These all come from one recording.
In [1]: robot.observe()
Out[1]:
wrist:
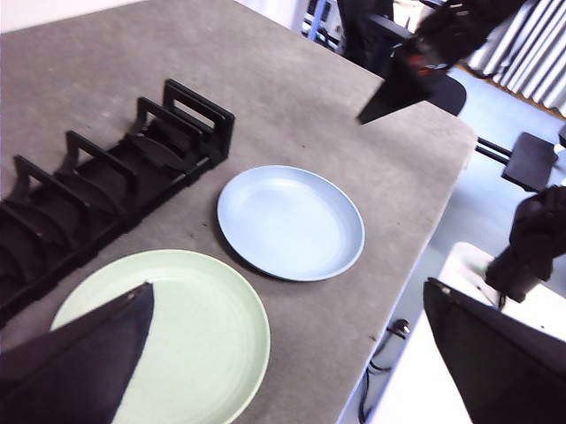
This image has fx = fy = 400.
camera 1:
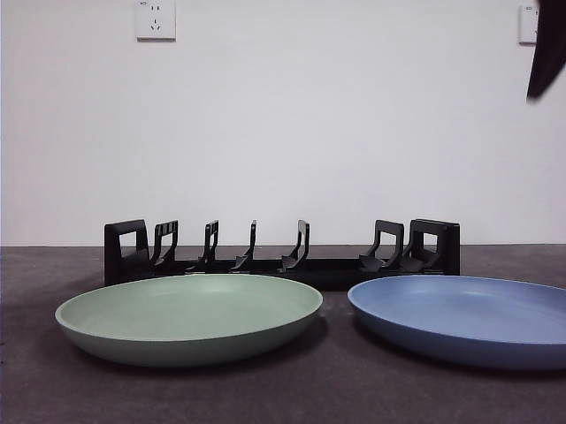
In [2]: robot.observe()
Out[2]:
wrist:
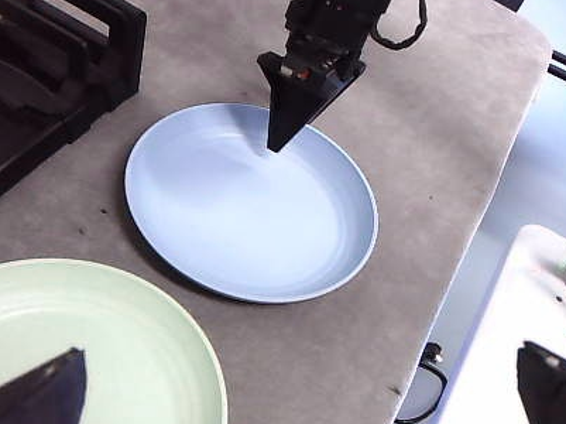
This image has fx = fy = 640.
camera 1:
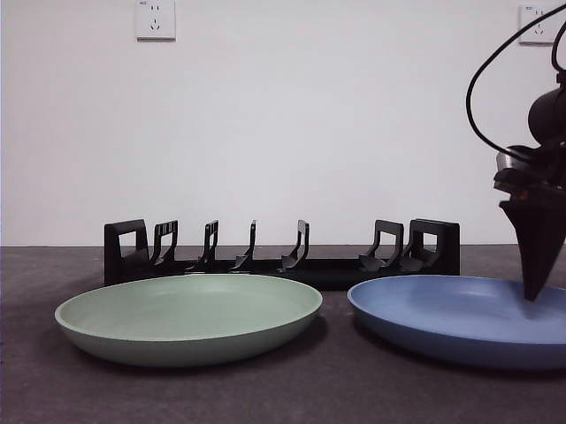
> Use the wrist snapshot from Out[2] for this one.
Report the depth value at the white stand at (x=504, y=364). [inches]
18.9
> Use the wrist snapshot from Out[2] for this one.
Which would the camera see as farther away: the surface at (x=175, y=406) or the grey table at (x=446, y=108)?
grey table at (x=446, y=108)
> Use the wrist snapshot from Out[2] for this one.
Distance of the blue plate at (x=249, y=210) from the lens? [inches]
20.3
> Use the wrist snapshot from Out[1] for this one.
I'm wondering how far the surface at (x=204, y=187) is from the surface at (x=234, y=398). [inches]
11.4
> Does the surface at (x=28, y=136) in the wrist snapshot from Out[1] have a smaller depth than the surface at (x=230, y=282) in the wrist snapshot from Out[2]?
No.
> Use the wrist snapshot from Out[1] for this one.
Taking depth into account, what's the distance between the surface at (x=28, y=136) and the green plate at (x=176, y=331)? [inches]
13.9
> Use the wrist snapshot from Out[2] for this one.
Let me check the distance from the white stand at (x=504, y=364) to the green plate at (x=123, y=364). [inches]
11.1
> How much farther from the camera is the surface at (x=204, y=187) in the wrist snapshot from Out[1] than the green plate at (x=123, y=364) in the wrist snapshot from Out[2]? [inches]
6.3
